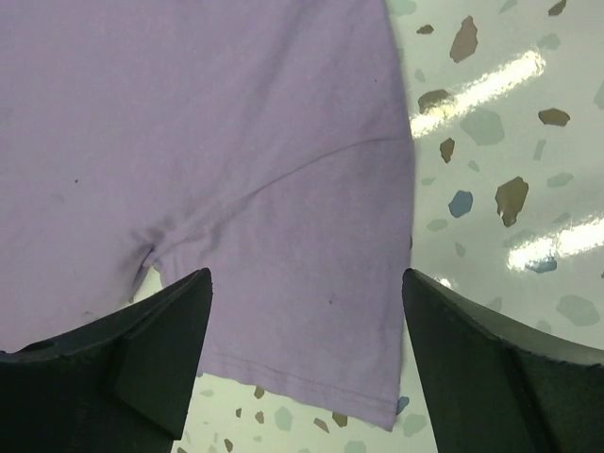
Q: For this image, determine the depth of the spot at (x=411, y=262). Round it.
A: 0.23 meters
Q: How far is it from the spot at (x=411, y=262) over to the spot at (x=162, y=340)? Round it.
A: 0.16 meters
Q: How far away does the spot at (x=368, y=227) sit from the point where this was shot? Round it.
A: 0.23 meters
Q: Find the real distance, not the image one, between the spot at (x=368, y=227) and the spot at (x=66, y=349). Round it.
A: 0.19 meters
Q: Not the pixel distance, the real one: how far is the spot at (x=493, y=430) from the spot at (x=400, y=139)? Round it.
A: 0.17 meters
